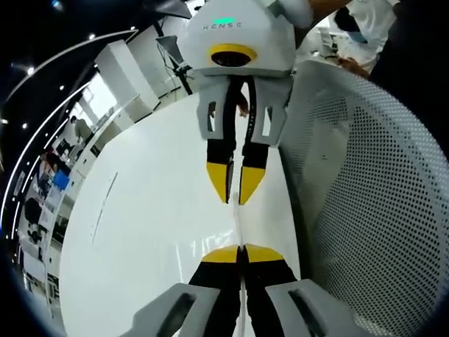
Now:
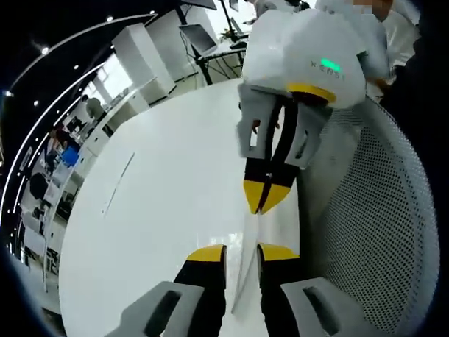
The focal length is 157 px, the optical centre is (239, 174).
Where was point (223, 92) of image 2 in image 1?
hidden
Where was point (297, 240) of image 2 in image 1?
[294, 248]
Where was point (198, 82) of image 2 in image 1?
[179, 94]
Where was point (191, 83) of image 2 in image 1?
[172, 96]
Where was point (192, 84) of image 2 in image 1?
[173, 96]
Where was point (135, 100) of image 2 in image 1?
[121, 119]
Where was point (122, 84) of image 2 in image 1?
[107, 103]
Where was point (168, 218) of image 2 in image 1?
[152, 236]
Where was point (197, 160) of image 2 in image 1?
[178, 172]
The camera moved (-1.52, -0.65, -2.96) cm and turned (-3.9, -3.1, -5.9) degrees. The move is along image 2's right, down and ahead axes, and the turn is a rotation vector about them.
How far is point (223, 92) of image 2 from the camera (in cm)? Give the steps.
Same point in image 1: hidden, so can't triangulate
Depth ≈ 61.2 cm
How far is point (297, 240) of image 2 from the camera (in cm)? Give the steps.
Same point in image 1: (294, 248)
Lens distortion: too large to triangulate
Depth ≈ 21.1 cm
